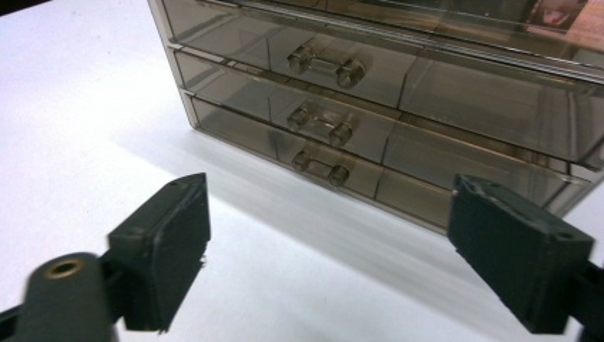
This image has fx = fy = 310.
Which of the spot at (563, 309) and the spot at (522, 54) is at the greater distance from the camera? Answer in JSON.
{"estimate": "spot at (522, 54)"}
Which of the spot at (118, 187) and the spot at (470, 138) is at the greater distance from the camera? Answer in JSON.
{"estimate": "spot at (118, 187)"}
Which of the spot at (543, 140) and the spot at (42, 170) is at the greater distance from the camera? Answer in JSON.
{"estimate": "spot at (42, 170)"}
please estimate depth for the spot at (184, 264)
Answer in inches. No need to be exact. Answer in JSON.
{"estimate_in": 3}
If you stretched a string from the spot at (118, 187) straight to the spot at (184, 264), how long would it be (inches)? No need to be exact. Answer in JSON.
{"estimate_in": 6}
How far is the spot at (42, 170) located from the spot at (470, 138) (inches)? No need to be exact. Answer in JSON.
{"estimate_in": 11}
